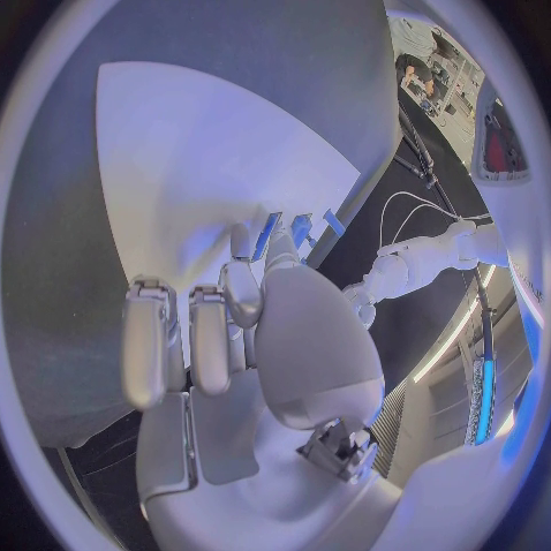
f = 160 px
Please give distance of pixel x=256, y=107 from pixel x=253, y=126. Give it in cm. A rough figure will do.
Answer:
About 1 centimetre.
does pixel x=253, y=126 exceed 3 centimetres in distance from the camera
Return a boolean.
Answer:
True
need distance pixel x=150, y=246 to pixel x=394, y=158
Give it in cm. A rough figure will do.
Answer:
About 83 centimetres.
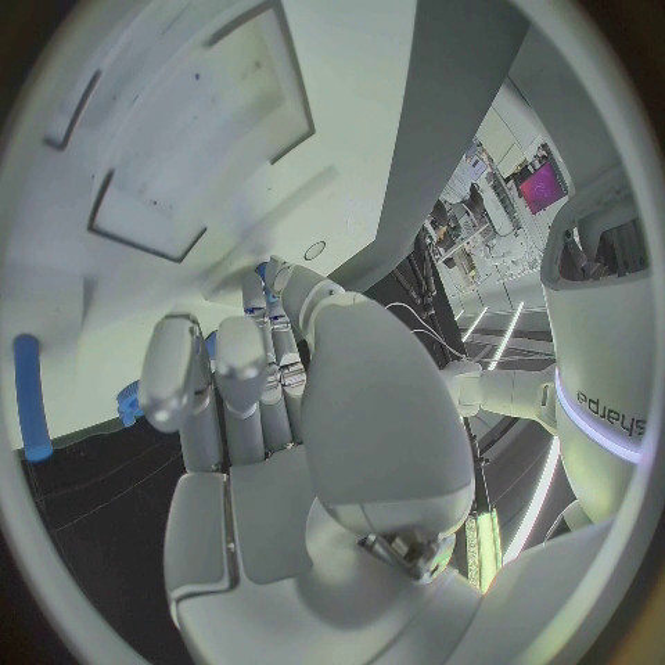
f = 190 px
Please give distance of pixel x=261, y=196 from pixel x=468, y=233. Give it in cm. A rough figure will do.
Answer:
About 397 centimetres.
does pixel x=439, y=178 exceed 10 centimetres in distance from the camera
Return a boolean.
Answer:
True
need distance pixel x=391, y=252 to pixel x=315, y=250
Give it in cm. A rough figure will do.
Answer:
About 30 centimetres.
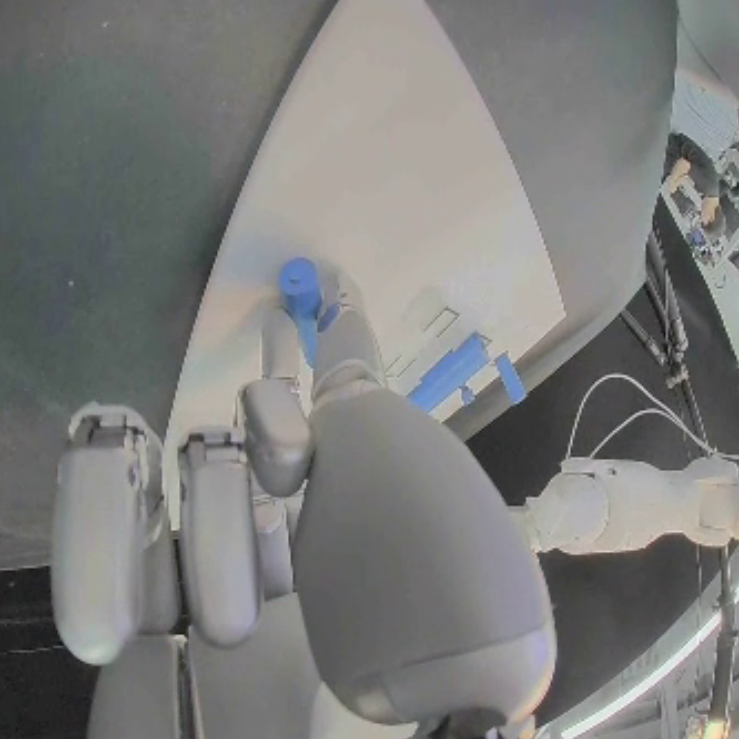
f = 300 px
Please give distance of pixel x=196, y=365 from pixel x=471, y=302. Give it in cm. A rough figure will do.
Answer:
About 17 centimetres.
does pixel x=387, y=105 exceed 4.8 centimetres in distance from the camera
Return a boolean.
Answer:
True
need distance pixel x=513, y=160 to pixel x=109, y=345
Give it in cm. A rough figure will do.
Answer:
About 18 centimetres.
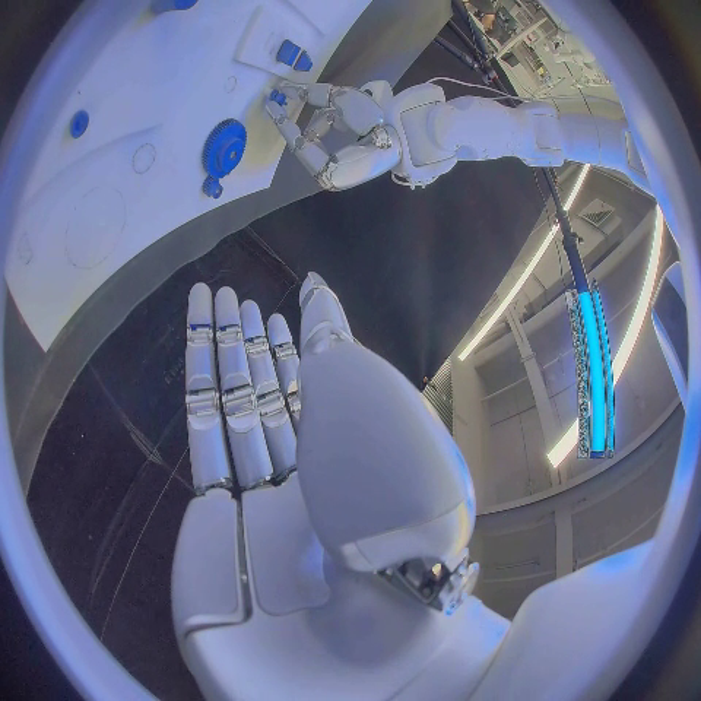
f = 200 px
Please give distance of pixel x=393, y=349 from pixel x=470, y=286. Give it in cm. A rough figure will do.
Answer:
About 53 centimetres.
does pixel x=359, y=275 exceed 43 centimetres in distance from the camera
Return a boolean.
Answer:
True
need distance pixel x=462, y=266 to pixel x=224, y=205
Give it in cm. A rough figure will do.
Answer:
About 105 centimetres.
